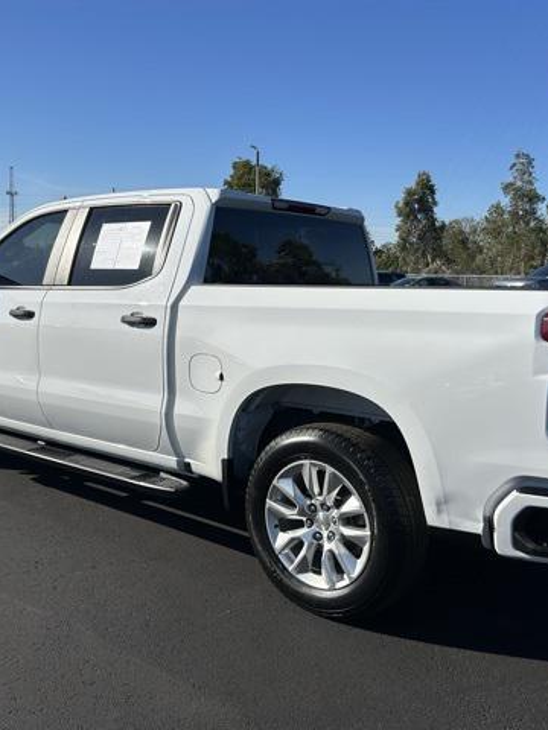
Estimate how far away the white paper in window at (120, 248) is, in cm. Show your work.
Edges: (90, 269), (150, 222)
True span ≈ 43.8 cm
Span in the image = √((150 - 90)² + (269 - 222)²) = 76 px
Focal length ≈ 770 px
Distance from the camera = focal length · true span / span in the image = 770 · 43.8 / 76 = 443.8 cm
